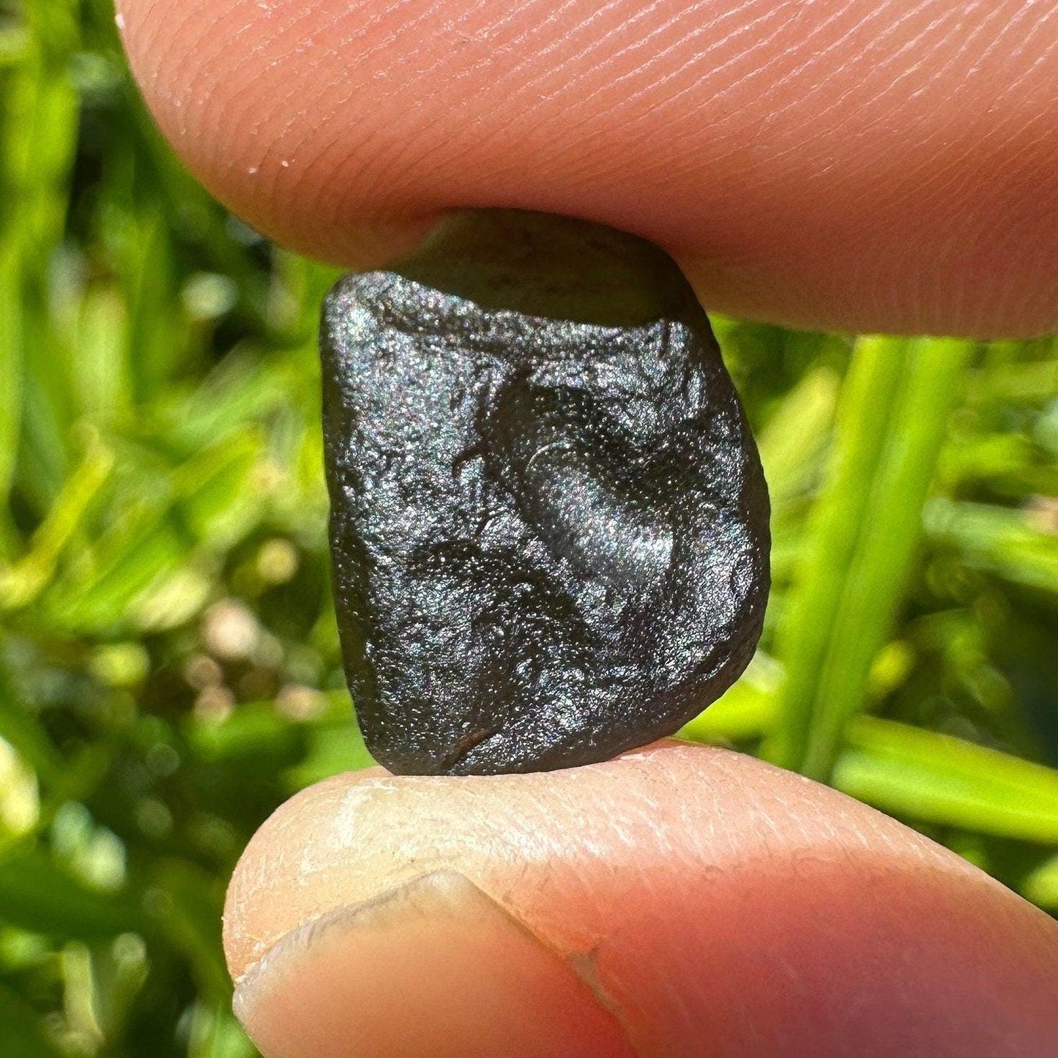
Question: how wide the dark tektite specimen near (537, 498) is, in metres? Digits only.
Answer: 0.013

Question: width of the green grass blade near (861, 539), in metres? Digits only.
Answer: 0.004

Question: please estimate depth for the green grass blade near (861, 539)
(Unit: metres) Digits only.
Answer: 0.067

